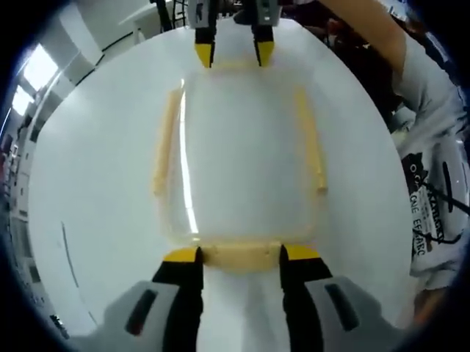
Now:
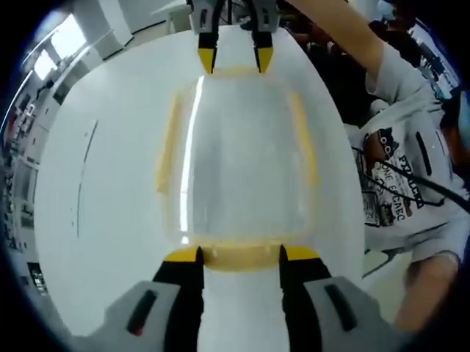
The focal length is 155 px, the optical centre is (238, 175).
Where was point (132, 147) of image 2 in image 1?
[127, 283]
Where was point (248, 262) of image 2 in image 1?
moved
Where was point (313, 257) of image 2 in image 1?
on the gripper
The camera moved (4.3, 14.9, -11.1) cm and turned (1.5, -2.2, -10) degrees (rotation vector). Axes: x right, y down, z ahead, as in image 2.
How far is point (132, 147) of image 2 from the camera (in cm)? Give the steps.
Match in image 1: (127, 283)
Lens distortion: too large to triangulate
Estimated depth ≈ 21.9 cm
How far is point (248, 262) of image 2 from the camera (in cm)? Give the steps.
Match in image 1: it moved, so can't triangulate
Estimated depth ≈ 10.4 cm
